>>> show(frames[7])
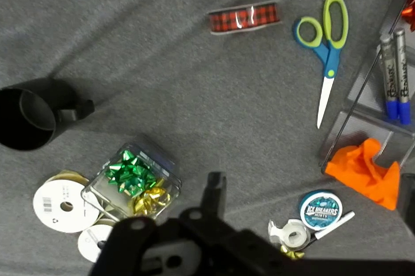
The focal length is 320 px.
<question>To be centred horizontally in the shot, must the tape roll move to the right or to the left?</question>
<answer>right</answer>
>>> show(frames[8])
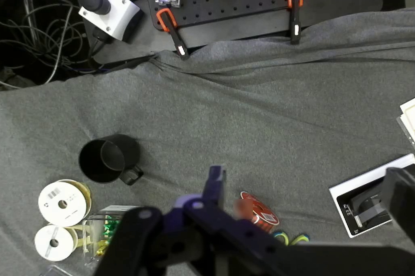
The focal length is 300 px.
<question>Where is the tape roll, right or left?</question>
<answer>left</answer>
